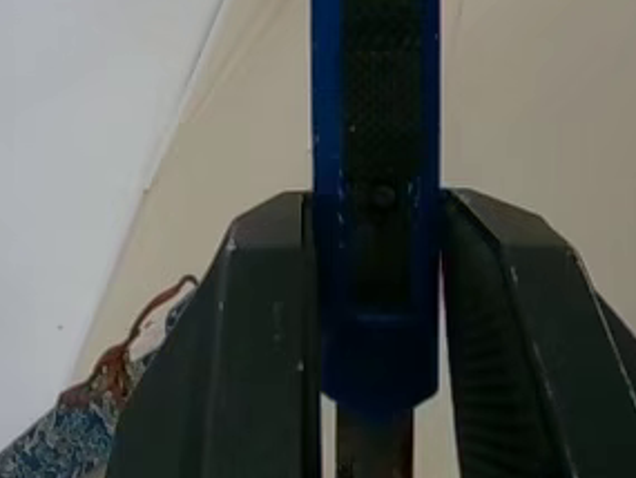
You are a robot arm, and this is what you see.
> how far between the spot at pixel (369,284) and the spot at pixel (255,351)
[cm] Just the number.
2.7
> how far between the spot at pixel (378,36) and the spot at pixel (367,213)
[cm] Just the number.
1.8
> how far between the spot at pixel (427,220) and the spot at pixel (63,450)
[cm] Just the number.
52.5
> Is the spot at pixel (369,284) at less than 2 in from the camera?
No.
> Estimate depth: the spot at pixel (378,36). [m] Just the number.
0.089
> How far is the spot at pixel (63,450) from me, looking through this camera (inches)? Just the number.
22.4
